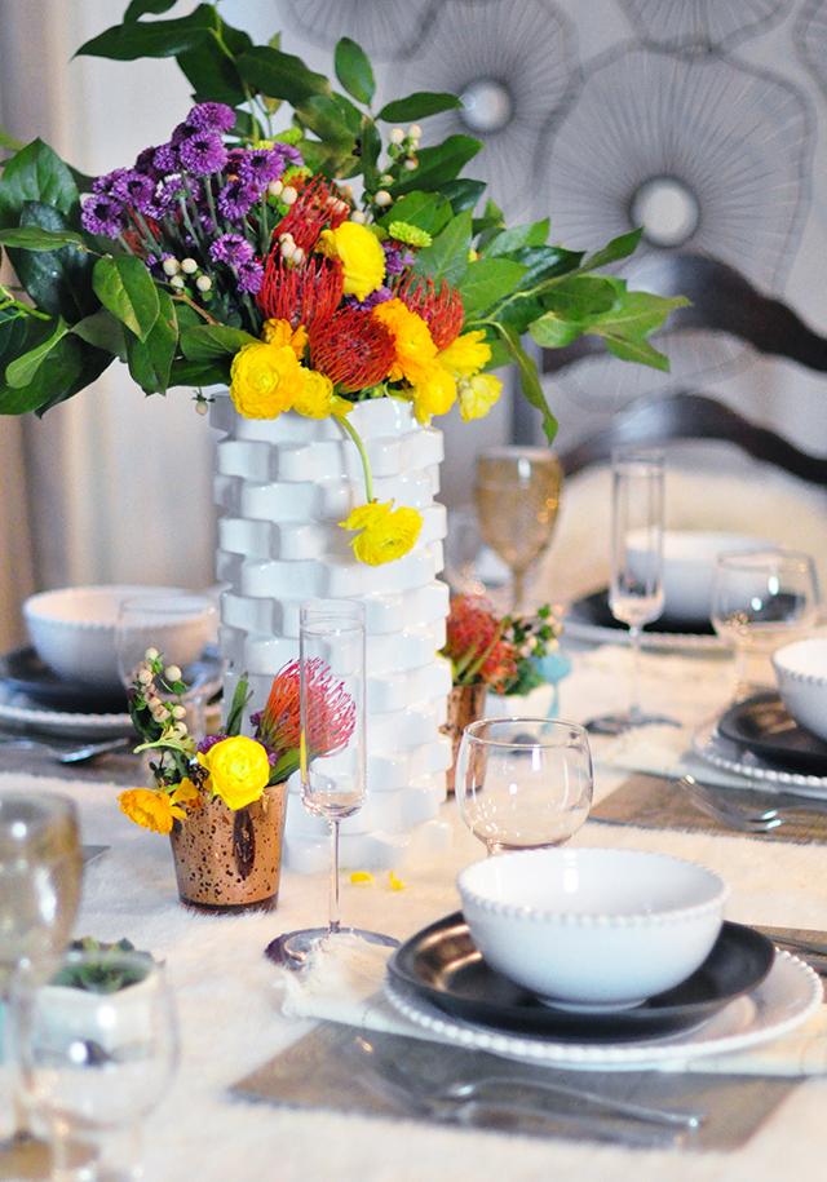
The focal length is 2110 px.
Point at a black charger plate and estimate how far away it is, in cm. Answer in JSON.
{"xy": [523, 1012], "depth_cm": 117.0}
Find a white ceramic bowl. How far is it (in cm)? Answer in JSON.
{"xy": [592, 921], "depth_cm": 116.9}
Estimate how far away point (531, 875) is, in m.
1.28
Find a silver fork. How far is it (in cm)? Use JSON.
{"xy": [542, 1088], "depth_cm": 117.4}
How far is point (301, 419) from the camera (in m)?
1.55
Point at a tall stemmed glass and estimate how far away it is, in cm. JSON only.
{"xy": [330, 744], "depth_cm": 138.8}
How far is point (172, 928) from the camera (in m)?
1.43
